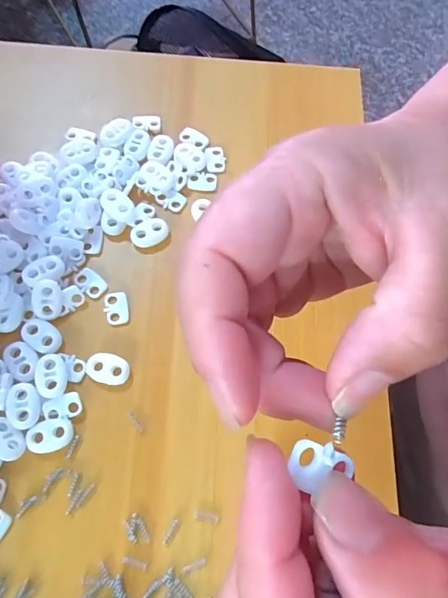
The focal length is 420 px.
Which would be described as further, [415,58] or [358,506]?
[415,58]

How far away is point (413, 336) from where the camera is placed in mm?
98

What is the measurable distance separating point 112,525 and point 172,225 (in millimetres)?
164

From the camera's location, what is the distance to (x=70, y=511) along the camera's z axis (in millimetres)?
199

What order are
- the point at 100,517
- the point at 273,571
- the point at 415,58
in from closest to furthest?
the point at 273,571 < the point at 100,517 < the point at 415,58

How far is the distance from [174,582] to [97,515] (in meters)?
0.047

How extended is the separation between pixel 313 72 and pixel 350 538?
11.80 inches

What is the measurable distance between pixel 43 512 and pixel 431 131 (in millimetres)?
222

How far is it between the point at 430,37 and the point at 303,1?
344 mm

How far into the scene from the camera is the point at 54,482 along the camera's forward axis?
0.668ft

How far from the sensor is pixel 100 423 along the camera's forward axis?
0.707 ft

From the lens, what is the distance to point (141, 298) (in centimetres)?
23.9

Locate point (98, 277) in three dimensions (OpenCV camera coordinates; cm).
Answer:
(-7.2, -1.2, 24.0)

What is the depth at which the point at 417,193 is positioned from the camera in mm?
109

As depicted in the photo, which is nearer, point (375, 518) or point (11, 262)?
point (375, 518)

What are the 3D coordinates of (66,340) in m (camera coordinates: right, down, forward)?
(-0.085, 0.022, 0.228)

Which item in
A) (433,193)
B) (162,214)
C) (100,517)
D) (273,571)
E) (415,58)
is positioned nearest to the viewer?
(273,571)

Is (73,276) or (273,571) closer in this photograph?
(273,571)

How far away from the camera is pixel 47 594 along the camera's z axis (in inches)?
7.42

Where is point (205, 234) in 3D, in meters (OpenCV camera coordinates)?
(-0.004, -0.015, 0.098)

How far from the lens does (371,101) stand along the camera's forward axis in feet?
3.284

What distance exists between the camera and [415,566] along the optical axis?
3.46 inches

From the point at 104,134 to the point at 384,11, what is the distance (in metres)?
1.176
